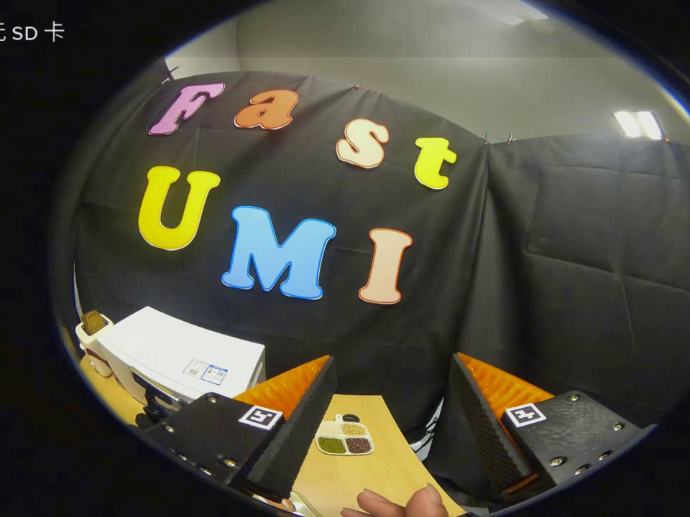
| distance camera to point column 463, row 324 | 0.691 meters |
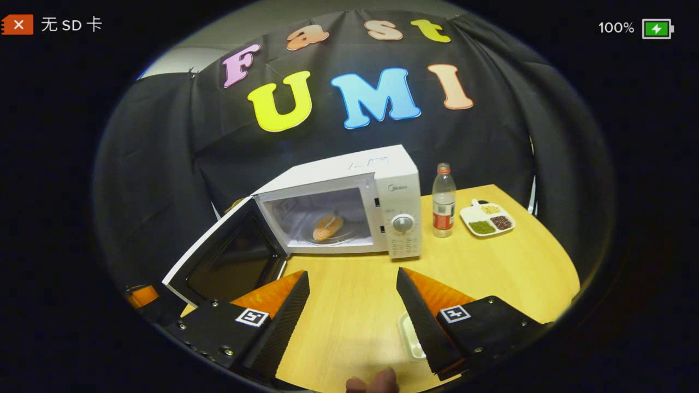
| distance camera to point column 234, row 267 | 0.285 meters |
